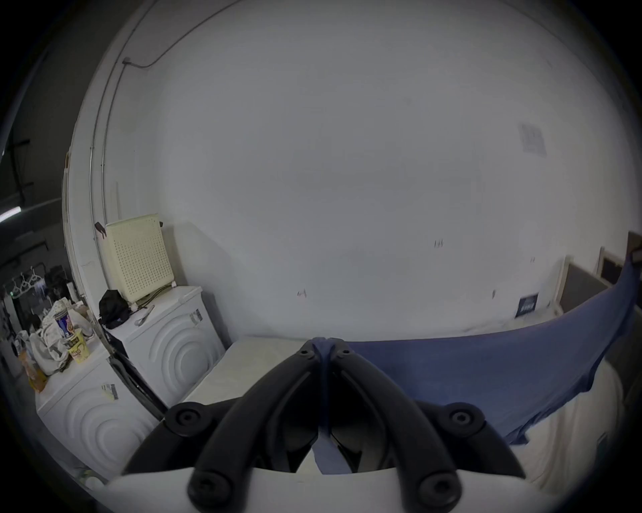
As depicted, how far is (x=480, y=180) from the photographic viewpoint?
574mm

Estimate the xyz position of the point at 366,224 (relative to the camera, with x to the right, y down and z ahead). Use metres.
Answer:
(0.184, -0.131, 0.756)

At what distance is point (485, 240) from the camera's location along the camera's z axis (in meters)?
0.638

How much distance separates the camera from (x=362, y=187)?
71.5 centimetres

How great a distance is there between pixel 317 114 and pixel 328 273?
2.321 feet

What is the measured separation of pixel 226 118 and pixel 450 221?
1182 millimetres

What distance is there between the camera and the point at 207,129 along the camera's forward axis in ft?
2.585

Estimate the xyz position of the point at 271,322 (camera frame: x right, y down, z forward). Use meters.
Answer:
(-0.299, 0.388, 1.068)

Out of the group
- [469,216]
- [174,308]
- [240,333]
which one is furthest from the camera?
[240,333]

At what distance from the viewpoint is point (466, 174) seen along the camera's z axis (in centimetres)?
58.7

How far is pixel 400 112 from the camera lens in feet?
1.903

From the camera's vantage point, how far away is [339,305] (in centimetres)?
90.4

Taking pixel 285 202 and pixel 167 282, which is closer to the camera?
pixel 285 202

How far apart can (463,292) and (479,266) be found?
0.145 meters

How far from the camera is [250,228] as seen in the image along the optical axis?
2.960 ft

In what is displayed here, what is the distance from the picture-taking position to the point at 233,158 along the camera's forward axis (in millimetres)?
807

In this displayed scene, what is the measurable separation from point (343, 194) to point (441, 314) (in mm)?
729

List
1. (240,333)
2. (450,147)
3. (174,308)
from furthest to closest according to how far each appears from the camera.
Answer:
(240,333) → (174,308) → (450,147)

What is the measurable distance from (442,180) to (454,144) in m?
0.174

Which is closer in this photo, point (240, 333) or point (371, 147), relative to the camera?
point (371, 147)

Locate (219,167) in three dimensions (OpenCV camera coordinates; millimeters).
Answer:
(-534, -470, 843)

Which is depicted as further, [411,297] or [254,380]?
[411,297]

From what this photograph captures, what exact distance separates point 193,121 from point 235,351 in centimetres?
136.2
